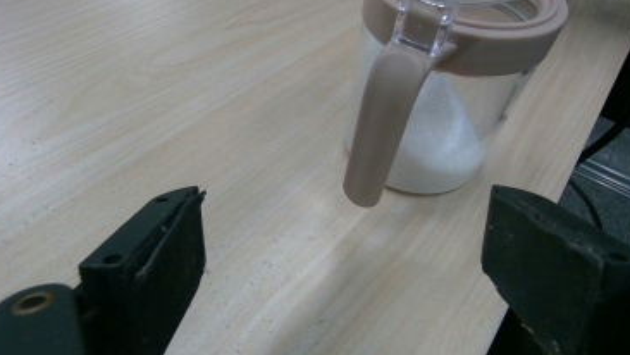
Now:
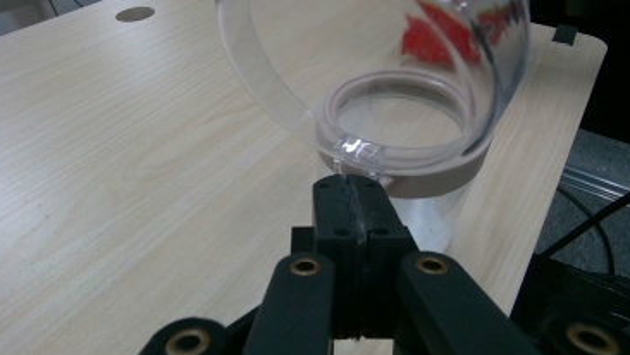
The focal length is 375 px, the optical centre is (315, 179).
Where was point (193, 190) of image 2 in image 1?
[210, 90]
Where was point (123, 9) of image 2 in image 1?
out of view
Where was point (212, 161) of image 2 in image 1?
[231, 65]
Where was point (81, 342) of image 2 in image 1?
[86, 220]
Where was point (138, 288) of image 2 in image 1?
[149, 176]
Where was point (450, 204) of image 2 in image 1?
[506, 95]
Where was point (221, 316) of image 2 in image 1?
[236, 210]
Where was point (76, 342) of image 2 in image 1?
[80, 219]
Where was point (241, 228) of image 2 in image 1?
[262, 130]
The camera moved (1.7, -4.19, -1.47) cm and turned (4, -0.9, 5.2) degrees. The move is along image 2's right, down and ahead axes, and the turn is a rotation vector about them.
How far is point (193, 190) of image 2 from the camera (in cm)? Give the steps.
Same point in image 1: (210, 90)
Lens distortion: small
Without the rotation = (210, 90) rotated by (-4, 0.9, -5.2) degrees = (211, 127)
Parallax in y = 127 − 190 = -63 px
Pixels from centre = 127 − 179 = -52 px
Depth = (focal length × move down − pixels from centre × move ahead) / parallax = (375 × (-4.19) − (-52) × (-1.47)) / (-63) = (-1571.25 − 76.44) / (-63) = -1647.69 / (-63) = 26.2 cm
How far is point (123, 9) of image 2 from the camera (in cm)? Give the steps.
Same point in image 1: out of view, so can't triangulate
Depth ≈ 48.1 cm
